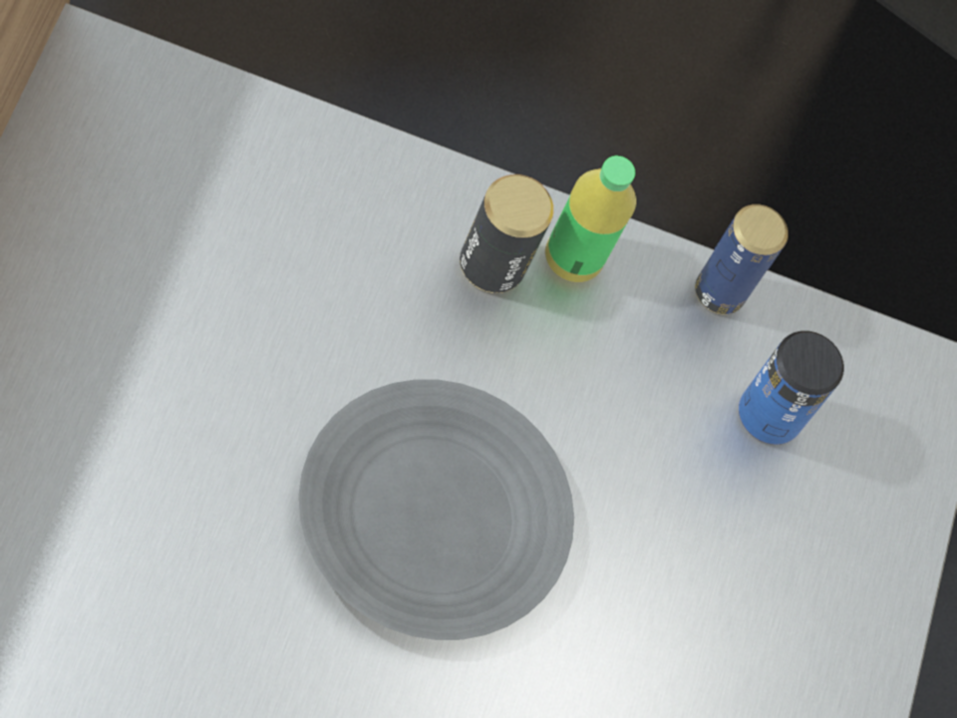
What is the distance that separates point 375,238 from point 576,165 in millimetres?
999

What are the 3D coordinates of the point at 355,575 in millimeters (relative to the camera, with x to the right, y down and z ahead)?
(-110, 193, 2136)

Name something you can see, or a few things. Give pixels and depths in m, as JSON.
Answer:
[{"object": "plate", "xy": [436, 510], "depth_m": 2.190}]

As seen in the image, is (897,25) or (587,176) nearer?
(587,176)

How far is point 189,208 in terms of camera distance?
2276 millimetres

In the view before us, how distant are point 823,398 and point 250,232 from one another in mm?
562

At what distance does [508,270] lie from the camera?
7.417 feet

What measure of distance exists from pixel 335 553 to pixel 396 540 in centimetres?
6.2

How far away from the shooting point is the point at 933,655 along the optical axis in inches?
120.38

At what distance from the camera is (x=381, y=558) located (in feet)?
7.081

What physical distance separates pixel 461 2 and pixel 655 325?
3.709ft

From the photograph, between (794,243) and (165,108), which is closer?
(165,108)

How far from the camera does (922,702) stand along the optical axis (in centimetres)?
302.6

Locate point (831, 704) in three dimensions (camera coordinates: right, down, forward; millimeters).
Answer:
(324, 316, 2194)

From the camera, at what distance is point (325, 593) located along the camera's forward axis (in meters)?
2.137

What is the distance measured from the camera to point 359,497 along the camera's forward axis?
7.152ft

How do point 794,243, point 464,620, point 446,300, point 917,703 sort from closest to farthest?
1. point 464,620
2. point 446,300
3. point 917,703
4. point 794,243

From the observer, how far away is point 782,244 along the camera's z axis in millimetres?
2240
